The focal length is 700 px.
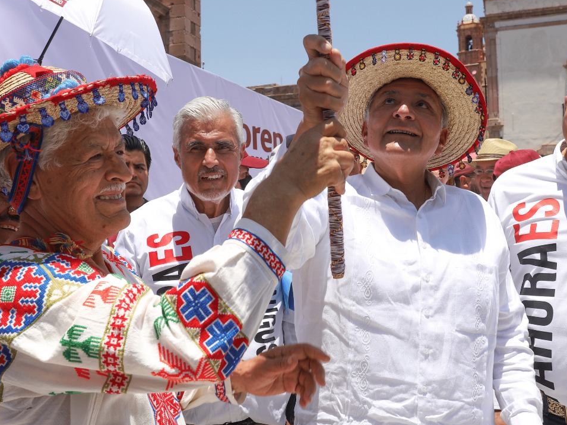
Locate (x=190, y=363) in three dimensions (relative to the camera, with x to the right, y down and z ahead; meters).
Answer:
(-0.18, 0.30, 1.39)

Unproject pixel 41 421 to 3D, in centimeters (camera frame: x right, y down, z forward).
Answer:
(-56, 48, 164)

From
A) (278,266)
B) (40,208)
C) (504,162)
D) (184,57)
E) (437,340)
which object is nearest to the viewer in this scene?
(278,266)

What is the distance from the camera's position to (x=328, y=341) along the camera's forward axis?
2280mm

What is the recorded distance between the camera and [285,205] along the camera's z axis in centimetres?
149

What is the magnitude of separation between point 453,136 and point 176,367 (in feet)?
5.91

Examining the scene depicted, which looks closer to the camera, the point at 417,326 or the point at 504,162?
the point at 417,326

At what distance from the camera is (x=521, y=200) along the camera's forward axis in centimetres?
304

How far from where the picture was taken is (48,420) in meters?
1.64

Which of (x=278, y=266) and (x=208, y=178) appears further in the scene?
(x=208, y=178)

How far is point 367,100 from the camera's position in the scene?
273 centimetres

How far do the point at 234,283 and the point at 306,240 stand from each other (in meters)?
0.76

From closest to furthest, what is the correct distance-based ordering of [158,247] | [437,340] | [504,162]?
[437,340] → [158,247] → [504,162]

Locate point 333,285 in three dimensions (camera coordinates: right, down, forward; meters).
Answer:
(0.16, 0.24, 2.30)

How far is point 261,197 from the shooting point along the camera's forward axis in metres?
1.49

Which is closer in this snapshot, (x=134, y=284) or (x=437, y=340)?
(x=134, y=284)

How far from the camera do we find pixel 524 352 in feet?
8.02

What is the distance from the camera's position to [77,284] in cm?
151

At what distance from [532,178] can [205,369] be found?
2.17 m

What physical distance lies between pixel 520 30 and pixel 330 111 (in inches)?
1242

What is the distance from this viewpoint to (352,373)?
222 cm

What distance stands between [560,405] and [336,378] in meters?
1.16

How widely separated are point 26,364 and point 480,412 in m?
1.42
